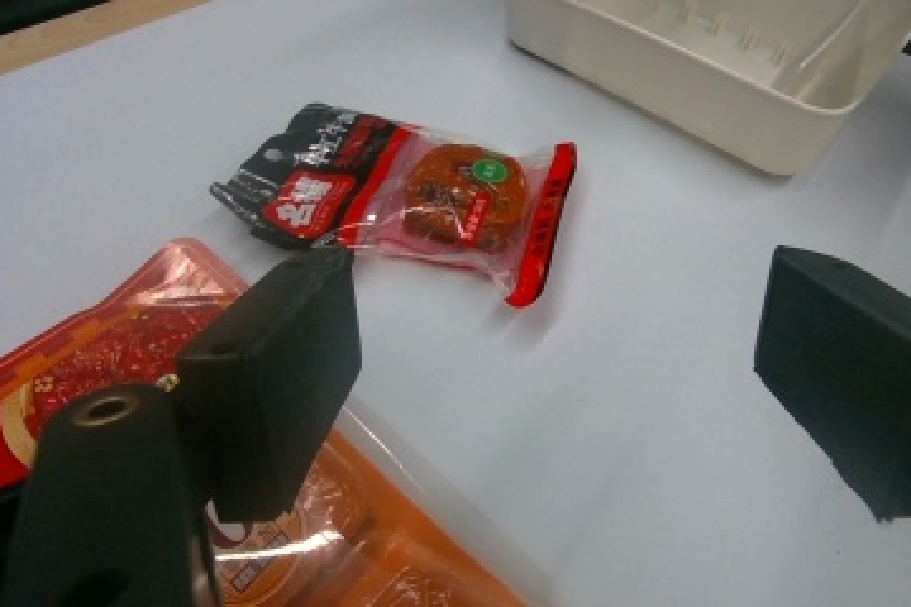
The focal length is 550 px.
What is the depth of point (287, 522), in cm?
17.3
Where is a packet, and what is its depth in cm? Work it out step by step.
Location: (378, 185)
Endpoints: (256, 152), (558, 228)
Size in the image = √((558 - 256)² + (228 - 152)²) = 311 px
Physical size ≈ 15.3 cm
Depth = focal length · physical size / size in the image = 550 · 15.3 / 311 = 27.1 cm
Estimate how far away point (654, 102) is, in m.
0.324
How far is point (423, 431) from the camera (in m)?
0.210
